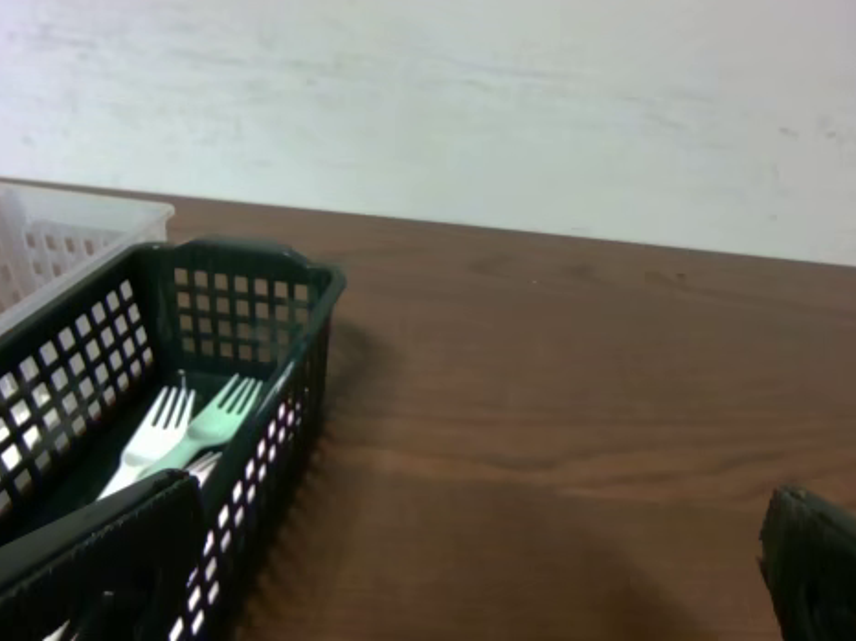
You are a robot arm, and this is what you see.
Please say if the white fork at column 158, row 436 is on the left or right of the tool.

left

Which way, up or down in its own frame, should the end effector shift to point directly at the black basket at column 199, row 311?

down

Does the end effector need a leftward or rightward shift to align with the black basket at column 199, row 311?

left

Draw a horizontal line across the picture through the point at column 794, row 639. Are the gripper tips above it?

yes

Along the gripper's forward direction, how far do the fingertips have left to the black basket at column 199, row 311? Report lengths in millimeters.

approximately 251 mm

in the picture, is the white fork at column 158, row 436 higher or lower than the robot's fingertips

higher

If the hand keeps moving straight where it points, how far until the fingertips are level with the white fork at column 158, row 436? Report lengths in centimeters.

approximately 19.5 cm

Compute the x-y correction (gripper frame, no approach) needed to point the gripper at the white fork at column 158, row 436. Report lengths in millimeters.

177 mm left and 129 mm down

